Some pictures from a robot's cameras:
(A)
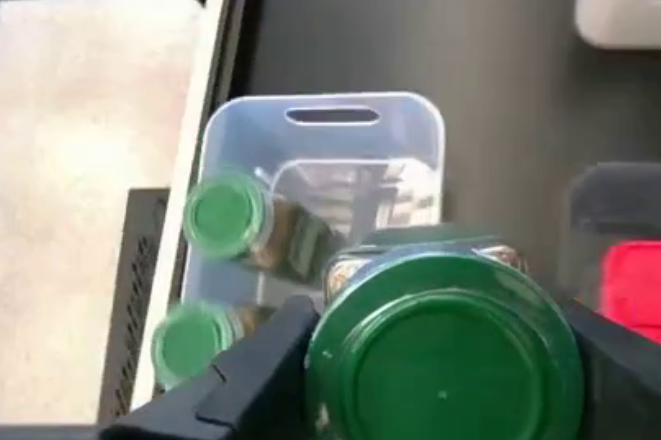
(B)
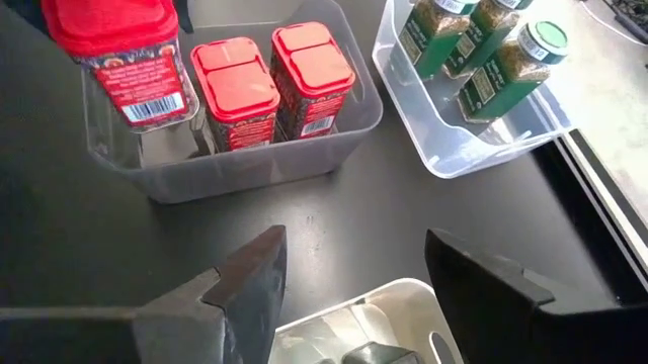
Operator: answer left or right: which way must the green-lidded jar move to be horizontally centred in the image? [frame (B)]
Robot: left
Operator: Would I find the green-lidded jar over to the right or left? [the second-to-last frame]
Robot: right
